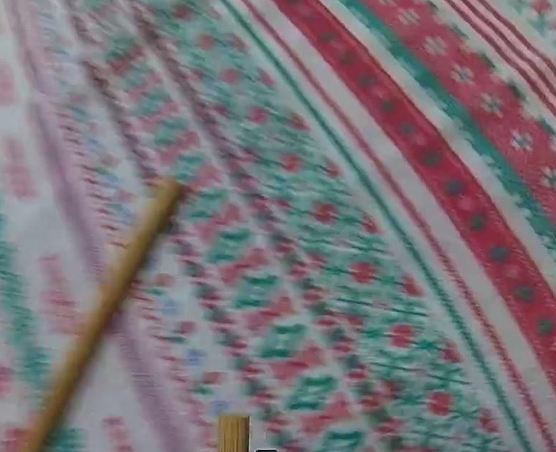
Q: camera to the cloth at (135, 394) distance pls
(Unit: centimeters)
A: 17.3 cm.
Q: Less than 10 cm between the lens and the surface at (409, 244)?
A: No.
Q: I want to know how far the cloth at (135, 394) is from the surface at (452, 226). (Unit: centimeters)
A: 11.6 cm.
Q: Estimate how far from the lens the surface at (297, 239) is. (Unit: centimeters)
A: 16.8 cm.
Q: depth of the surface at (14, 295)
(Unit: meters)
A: 0.206 m.
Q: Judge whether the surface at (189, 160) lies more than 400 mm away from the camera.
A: No.
